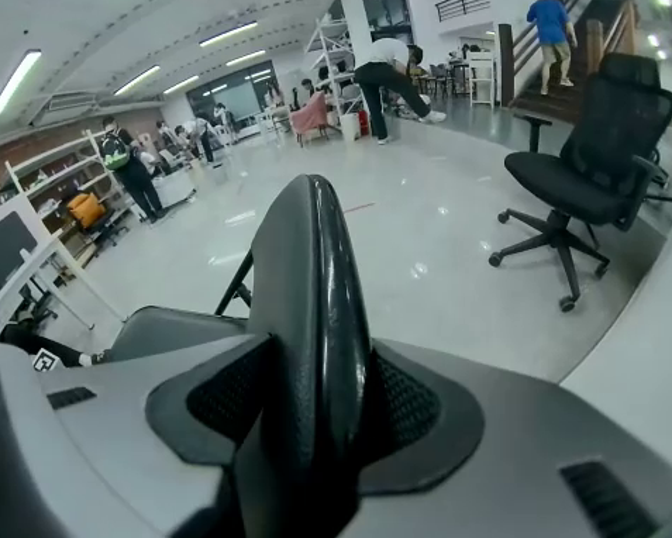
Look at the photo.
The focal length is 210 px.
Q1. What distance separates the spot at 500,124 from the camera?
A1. 158.7 centimeters

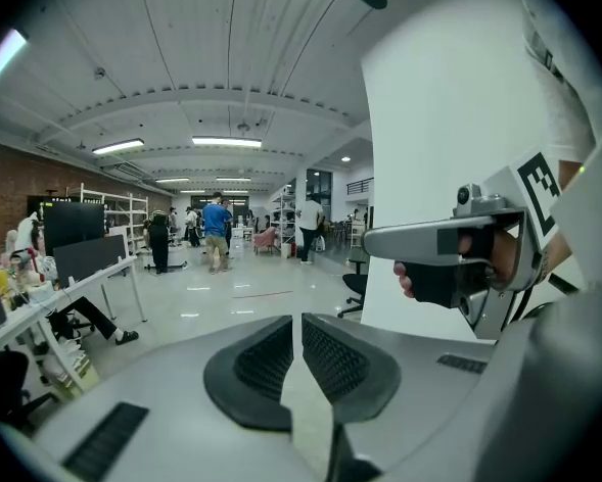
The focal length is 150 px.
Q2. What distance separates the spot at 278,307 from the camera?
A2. 186.8 centimeters

